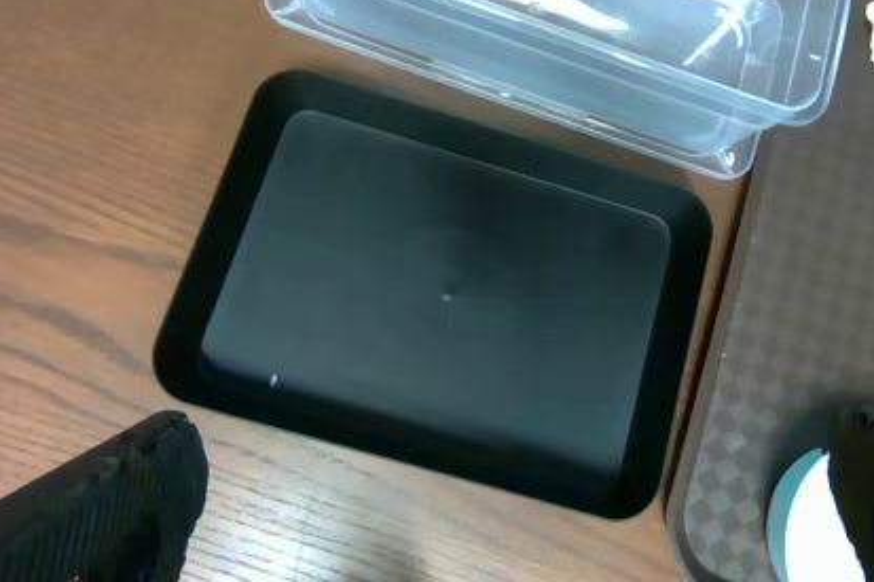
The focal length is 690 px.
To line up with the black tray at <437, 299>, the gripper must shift left.
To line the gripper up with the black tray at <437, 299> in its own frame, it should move 4 cm to the left and 15 cm down.
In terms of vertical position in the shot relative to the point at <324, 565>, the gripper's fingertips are further up.
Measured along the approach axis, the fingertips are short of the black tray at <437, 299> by 26 cm.
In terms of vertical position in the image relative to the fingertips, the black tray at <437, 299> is further up.
